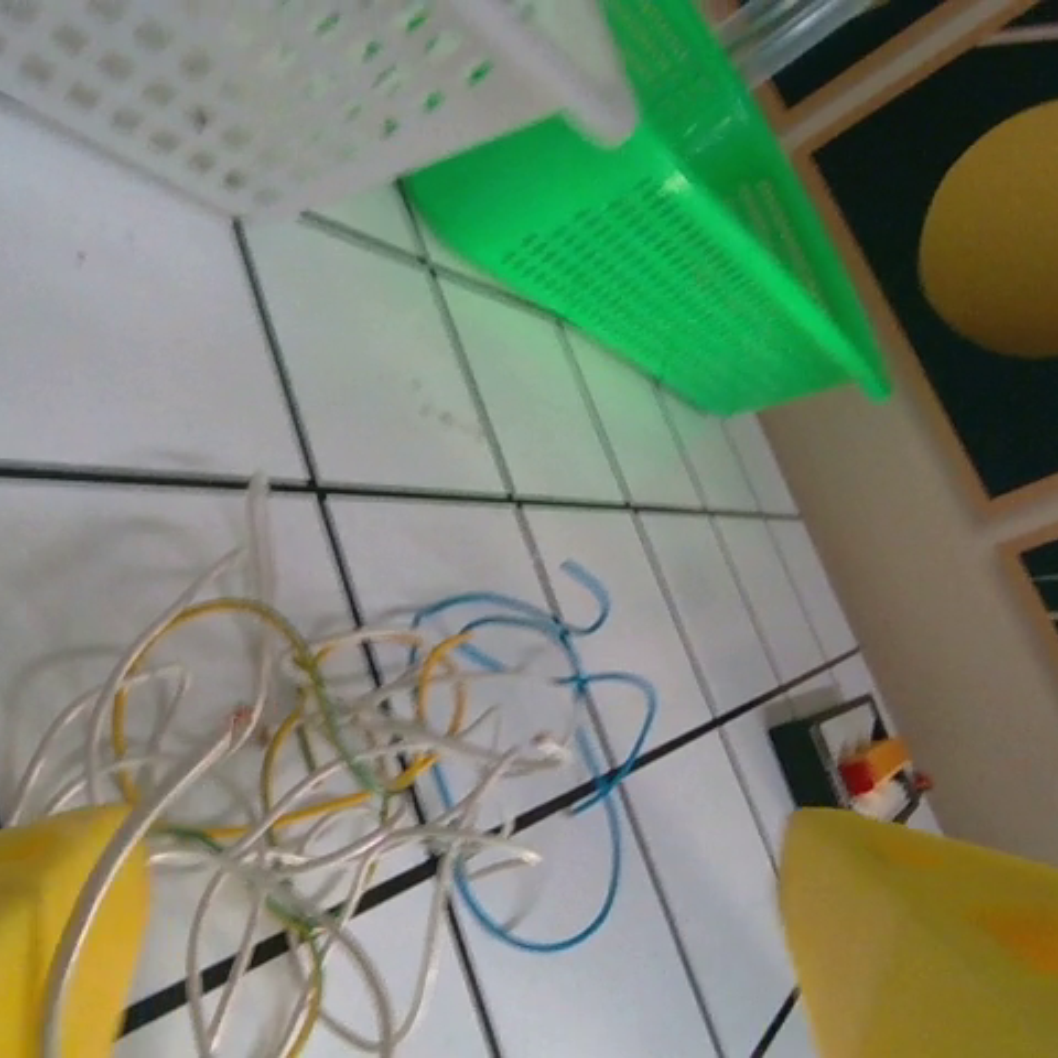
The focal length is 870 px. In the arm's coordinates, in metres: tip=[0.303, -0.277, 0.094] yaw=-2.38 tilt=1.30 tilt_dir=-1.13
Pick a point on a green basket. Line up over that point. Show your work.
Green basket: at (671, 243)
Where the gripper would land: (57, 973)
Gap right in the image ≈ 0.129 m
Gap up in the image ≈ 0.274 m
Image right, in the arm's axes = (cos(yaw), sin(yaw)) = (cos(-2.38), sin(-2.38)) = (-0.724, -0.690)
Image up, in the arm's axes = (-sin(yaw), cos(yaw)) = (0.690, -0.724)
Move = gap right × image right + gap up × image up = 0.129 × (-0.724, -0.690) + 0.274 × (0.690, -0.724) = (0.096, -0.287) m
New position = tip + move = (0.303, -0.277) + (0.096, -0.287) = (0.399, -0.564) m
Distance to move = √(0.096² + (-0.287)²) = 0.303 m
Lined up already (within 0.02 m)? 0.303 ≥ 0.02, so no
